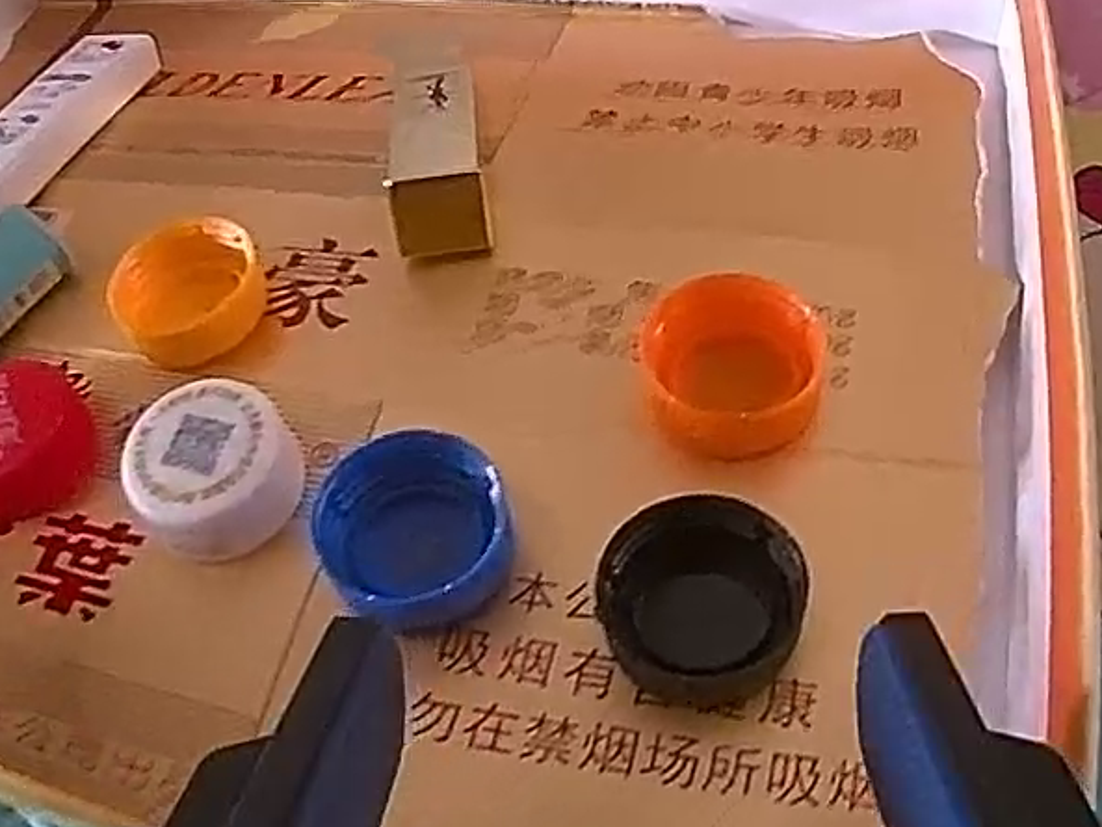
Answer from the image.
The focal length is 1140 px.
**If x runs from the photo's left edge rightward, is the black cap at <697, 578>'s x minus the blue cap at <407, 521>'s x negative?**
no

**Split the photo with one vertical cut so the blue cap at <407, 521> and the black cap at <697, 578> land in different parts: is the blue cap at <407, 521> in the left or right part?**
left

